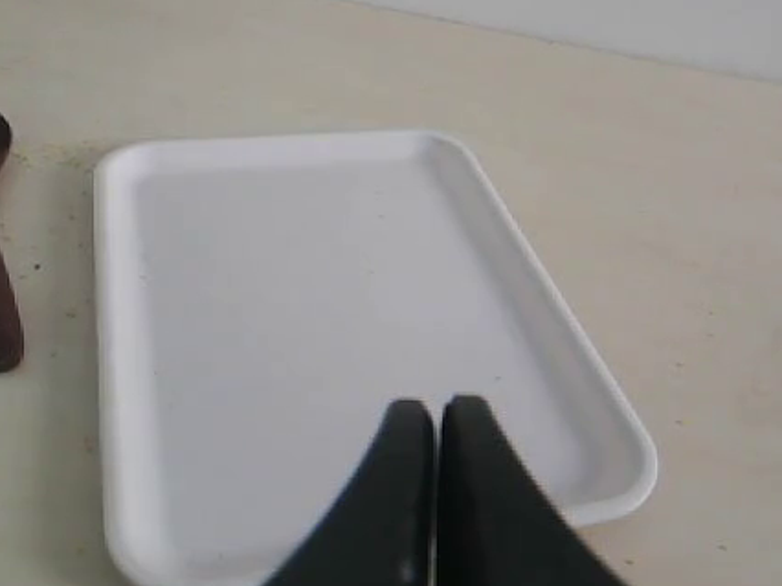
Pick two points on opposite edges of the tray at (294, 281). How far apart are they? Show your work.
Actual size ≈ 20.2 cm
Edges: (101, 376), (594, 349)
Apparent size = √((594 - 101)² + (376 - 349)²) = 494 px
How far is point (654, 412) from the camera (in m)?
0.381
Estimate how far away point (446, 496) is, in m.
0.093
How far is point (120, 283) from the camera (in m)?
0.393
